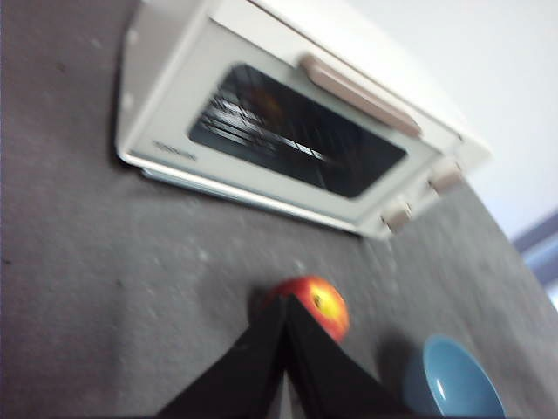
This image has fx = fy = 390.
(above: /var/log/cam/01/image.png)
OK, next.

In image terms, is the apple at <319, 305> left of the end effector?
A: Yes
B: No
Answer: B: No
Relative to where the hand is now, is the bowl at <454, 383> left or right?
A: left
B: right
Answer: B: right
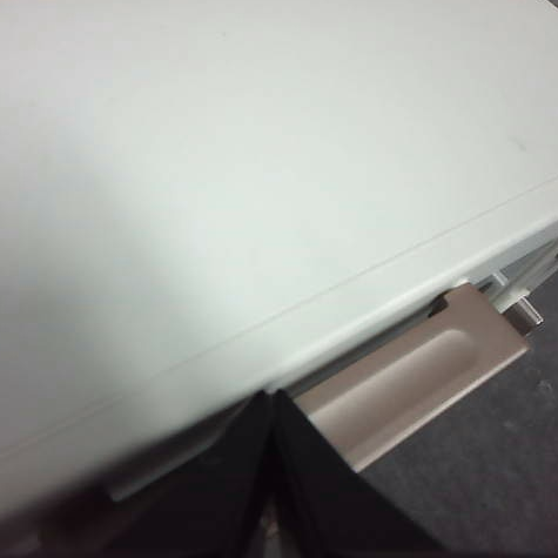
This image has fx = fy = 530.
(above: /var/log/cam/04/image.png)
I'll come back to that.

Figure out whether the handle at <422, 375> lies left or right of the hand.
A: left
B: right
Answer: B: right
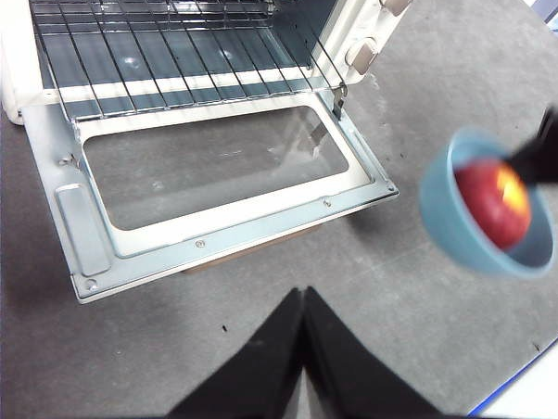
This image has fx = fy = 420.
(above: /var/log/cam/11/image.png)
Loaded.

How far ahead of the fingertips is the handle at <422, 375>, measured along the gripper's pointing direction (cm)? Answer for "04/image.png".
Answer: 1.8 cm.
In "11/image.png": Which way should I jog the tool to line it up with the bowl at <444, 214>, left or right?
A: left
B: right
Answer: B: right
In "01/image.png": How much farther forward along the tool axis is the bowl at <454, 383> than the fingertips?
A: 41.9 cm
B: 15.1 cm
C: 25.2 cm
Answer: C: 25.2 cm
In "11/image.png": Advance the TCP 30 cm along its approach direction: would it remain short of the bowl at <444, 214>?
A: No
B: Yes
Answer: A: No
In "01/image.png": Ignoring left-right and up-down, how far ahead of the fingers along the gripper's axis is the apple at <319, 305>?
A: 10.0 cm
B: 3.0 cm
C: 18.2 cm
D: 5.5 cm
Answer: C: 18.2 cm
